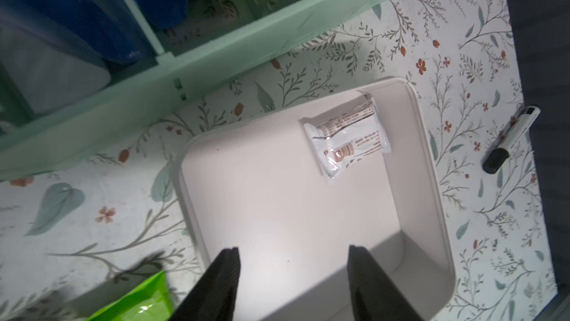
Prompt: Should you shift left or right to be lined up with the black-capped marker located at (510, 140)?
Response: right

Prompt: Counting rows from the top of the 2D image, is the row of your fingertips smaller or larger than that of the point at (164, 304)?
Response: smaller

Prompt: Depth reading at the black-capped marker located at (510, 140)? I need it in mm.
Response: 305

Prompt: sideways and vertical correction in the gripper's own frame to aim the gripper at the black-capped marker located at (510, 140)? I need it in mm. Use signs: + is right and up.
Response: [301, -58]

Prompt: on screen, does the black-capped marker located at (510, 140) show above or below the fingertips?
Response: above

